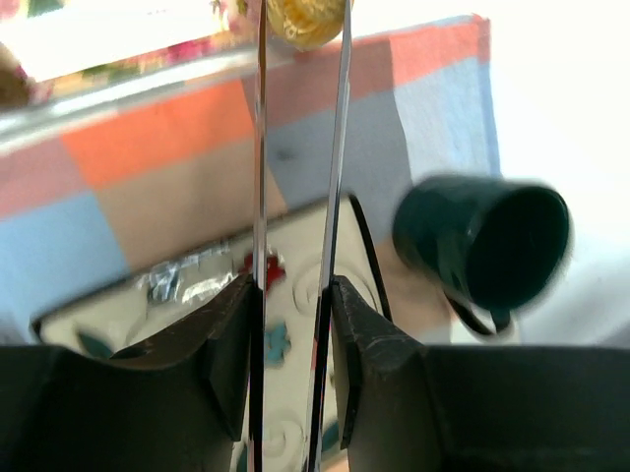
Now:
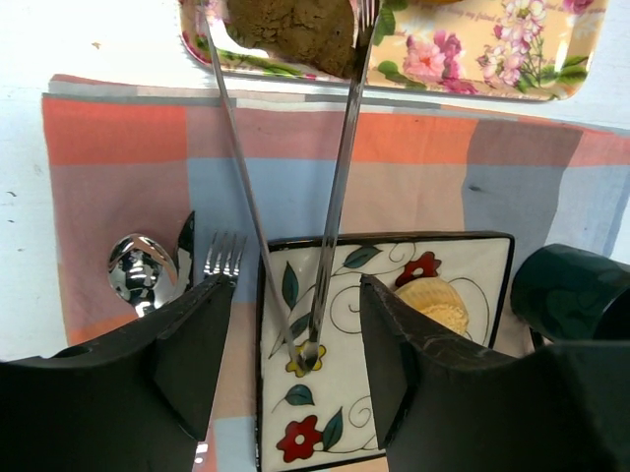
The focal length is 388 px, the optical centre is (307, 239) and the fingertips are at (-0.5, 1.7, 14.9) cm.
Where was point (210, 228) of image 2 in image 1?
out of view
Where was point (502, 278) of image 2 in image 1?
[363, 243]
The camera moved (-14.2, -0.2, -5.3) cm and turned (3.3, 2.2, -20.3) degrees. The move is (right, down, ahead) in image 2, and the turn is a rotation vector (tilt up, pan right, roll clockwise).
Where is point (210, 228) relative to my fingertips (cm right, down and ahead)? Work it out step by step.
In image 1: out of view, so can't triangulate
Depth ≈ 25.7 cm
Right of the camera = (x - centre x) × depth / focal length = (210 - 307) × 25.7 / 388 = -6.4 cm
Down from the camera = (y - centre y) × depth / focal length = (228 - 239) × 25.7 / 388 = -0.7 cm
Offset = (right, down, depth) - fingertips = (-6.4, -0.7, 25.7) - (-0.5, 1.7, 14.9) = (-5.9, -2.4, 10.8) cm
If I closed now, would that point be between the fingertips? no
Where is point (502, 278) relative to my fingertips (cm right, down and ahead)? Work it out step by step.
In image 1: (363, 243)
Lens distortion: small
Without the rotation = (363, 243) rotated by (-3.3, -2.2, 20.3) degrees = (340, 281)
Disparity in x = 340 - 502 = -162 px
Pixels from centre = 340 - 307 = 33 px
Depth = (focal length × move right - pixels from centre × move ahead) / disparity = (388 × (-14.2) - 33 × (-5.3)) / (-162) = (-5509.6 - (-174.9)) / (-162) = -5334.7 / (-162) = 32.9 cm
Right of the camera = (x - centre x) × depth / focal length = (502 - 307) × 32.9 / 388 = 16.5 cm
Down from the camera = (y - centre y) × depth / focal length = (278 - 239) × 32.9 / 388 = 3.3 cm
Offset = (right, down, depth) - fingertips = (16.5, 3.3, 32.9) - (-0.5, 1.7, 14.9) = (17.0, 1.6, 18.0) cm
If I closed now, would that point be between the fingertips? no
